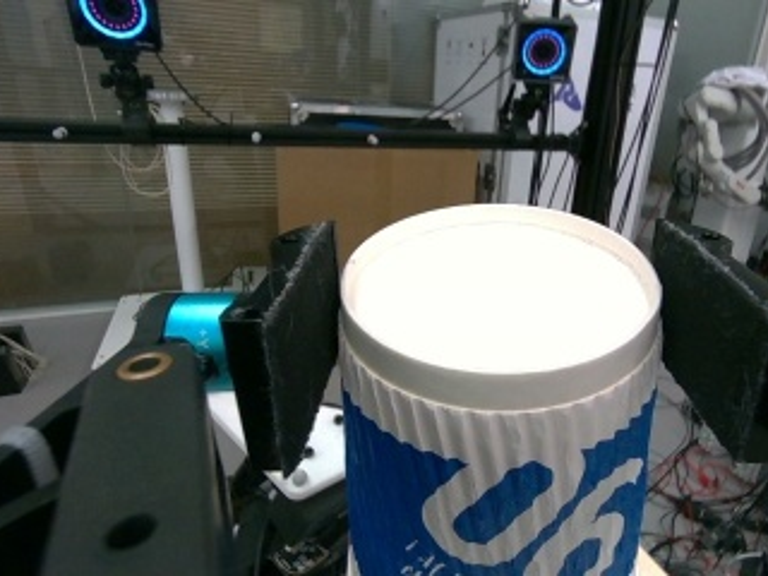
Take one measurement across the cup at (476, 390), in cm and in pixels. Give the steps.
True span ≈ 5.4 cm
Endpoints: (344, 390), (654, 390)
Apparent span = 654 - 344 = 310 px
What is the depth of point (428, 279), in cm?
9.8
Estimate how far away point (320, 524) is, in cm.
22.3
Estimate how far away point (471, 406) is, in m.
0.08
